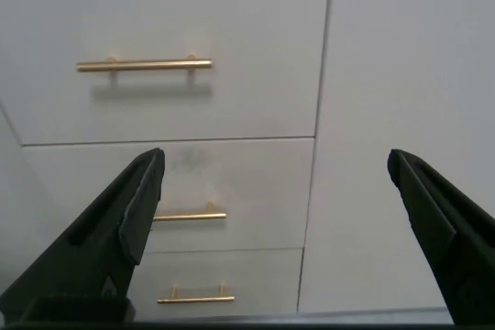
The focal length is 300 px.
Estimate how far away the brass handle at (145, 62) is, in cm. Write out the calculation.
True span ≈ 15.1 cm
Edges: (76, 65), (212, 61)
Span in pixels = √((212 - 76)² + (65 - 61)²) = 136 px
Distance from the camera = focal length · true span / span in pixels = 300 · 15.1 / 136 = 33.3 cm
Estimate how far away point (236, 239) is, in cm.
54.9
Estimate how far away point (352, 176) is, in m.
0.475
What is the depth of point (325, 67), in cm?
36.8
